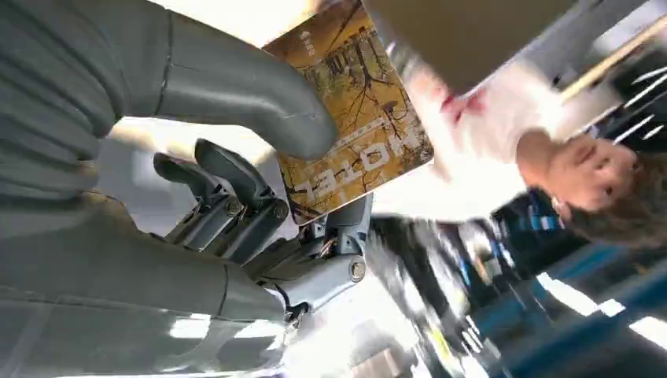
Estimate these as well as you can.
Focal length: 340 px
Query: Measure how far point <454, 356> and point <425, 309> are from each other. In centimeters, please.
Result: About 34.5 cm.
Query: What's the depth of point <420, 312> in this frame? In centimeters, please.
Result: About 169.6 cm.
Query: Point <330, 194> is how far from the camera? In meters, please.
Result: About 0.124 m.
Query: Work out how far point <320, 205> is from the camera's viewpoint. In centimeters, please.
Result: About 12.6 cm.
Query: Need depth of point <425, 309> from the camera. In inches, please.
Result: About 67.4 in.
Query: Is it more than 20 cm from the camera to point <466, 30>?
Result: Yes.
